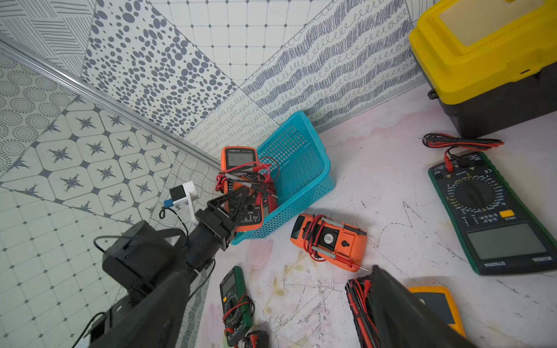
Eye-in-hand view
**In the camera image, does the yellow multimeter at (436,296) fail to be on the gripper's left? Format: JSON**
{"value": "yes"}

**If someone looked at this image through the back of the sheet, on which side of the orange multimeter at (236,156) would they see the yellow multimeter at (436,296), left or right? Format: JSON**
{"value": "left"}

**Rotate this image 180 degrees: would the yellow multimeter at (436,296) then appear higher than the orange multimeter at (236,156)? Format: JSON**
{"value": "yes"}

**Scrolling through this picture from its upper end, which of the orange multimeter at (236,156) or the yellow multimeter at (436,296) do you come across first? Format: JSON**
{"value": "the orange multimeter"}

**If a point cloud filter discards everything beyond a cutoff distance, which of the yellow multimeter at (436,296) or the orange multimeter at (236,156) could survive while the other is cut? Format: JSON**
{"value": "the yellow multimeter"}

